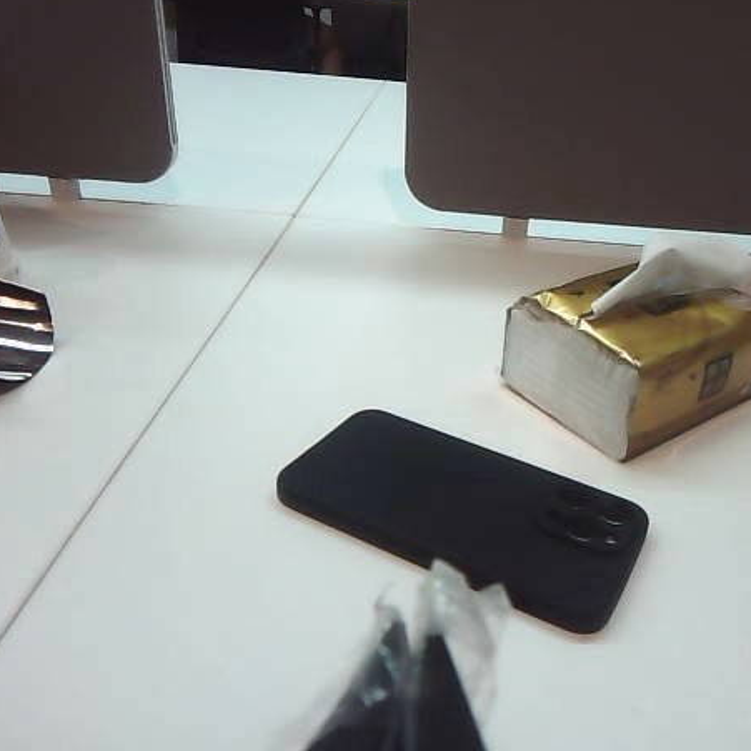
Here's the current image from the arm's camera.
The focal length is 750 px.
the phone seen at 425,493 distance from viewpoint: 14 in
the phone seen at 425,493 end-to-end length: 6 in
